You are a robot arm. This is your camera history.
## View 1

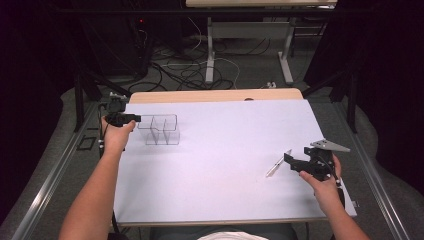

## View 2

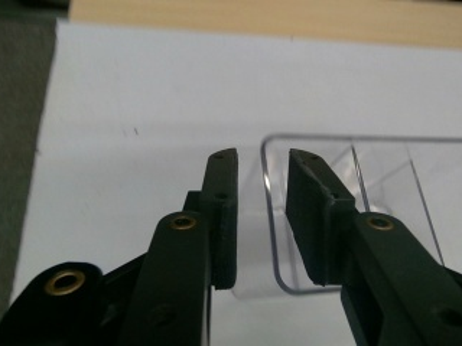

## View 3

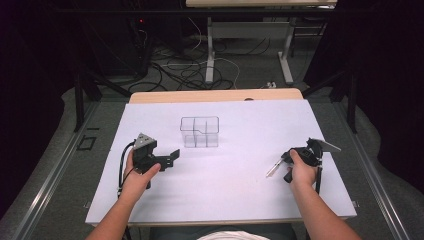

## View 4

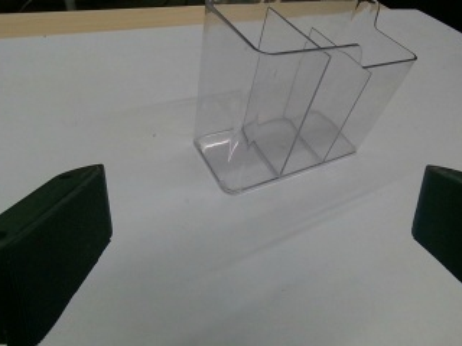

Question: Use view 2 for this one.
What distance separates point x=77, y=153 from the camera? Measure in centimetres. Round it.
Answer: Somewhere near 22 cm.

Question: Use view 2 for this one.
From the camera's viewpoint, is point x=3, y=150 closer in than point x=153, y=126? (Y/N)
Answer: N

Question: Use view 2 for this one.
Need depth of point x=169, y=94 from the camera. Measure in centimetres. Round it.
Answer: 25 cm.

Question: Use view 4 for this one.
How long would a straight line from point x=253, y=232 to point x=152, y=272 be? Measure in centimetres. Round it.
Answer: The distance is about 6 cm.

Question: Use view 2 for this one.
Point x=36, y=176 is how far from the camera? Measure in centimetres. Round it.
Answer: Point x=36, y=176 sits about 21 cm away.

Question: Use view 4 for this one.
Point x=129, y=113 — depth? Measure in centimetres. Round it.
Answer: I'd estimate 25 cm.

